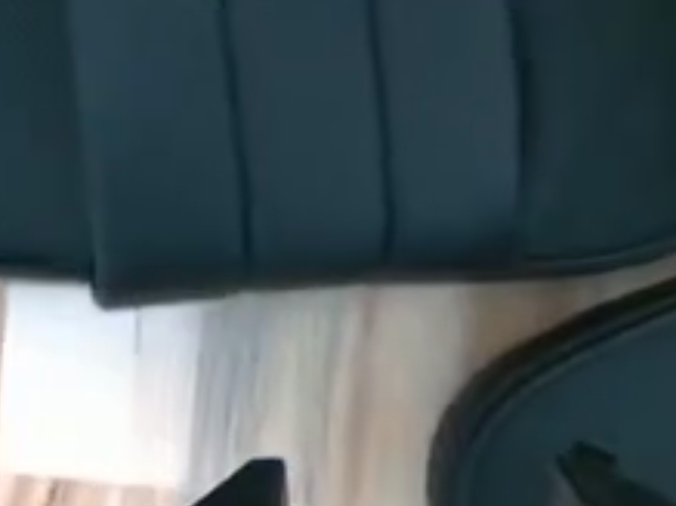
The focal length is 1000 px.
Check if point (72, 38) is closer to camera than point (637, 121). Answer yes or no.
Yes.
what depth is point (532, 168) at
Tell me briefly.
Point (532, 168) sits about 0.192 metres away.
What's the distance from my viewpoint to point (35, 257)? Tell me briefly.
Roughly 0.196 metres from the viewpoint.
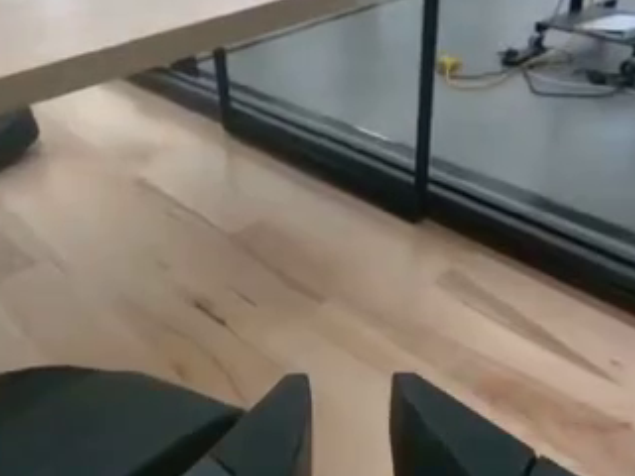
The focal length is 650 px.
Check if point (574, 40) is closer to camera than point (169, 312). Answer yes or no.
No.
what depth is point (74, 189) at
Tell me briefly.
Point (74, 189) sits about 0.456 metres away.
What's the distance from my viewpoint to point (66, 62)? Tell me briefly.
Roughly 0.214 metres from the viewpoint.
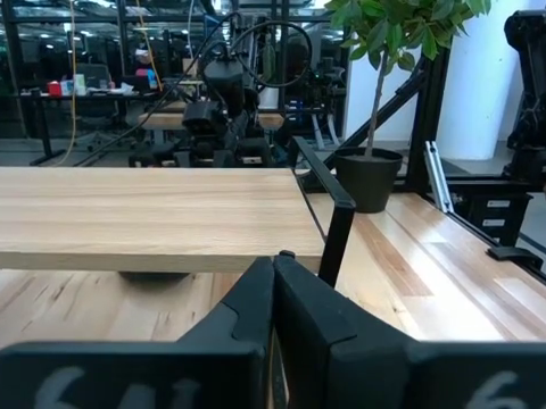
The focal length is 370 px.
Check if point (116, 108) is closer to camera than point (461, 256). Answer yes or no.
No.
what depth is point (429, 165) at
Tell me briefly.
Point (429, 165) sits about 0.740 metres away.
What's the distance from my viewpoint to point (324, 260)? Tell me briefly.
Roughly 0.196 metres from the viewpoint.
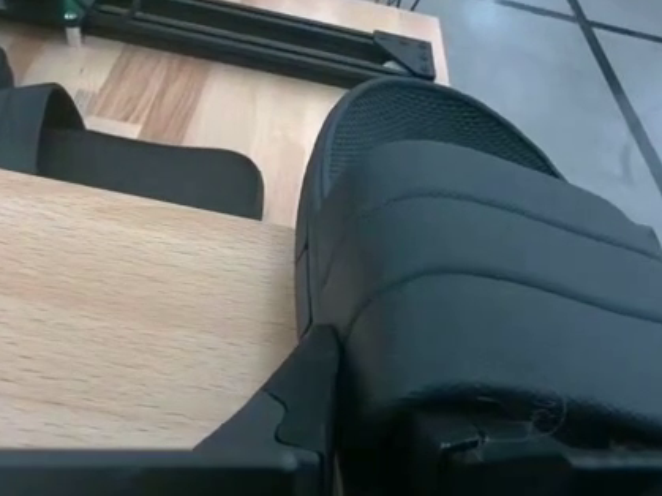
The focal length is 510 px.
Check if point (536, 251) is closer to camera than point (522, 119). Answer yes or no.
Yes.
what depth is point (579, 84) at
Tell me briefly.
Point (579, 84) sits about 2.407 metres away.
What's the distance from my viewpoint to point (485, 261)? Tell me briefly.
Roughly 0.106 metres from the viewpoint.
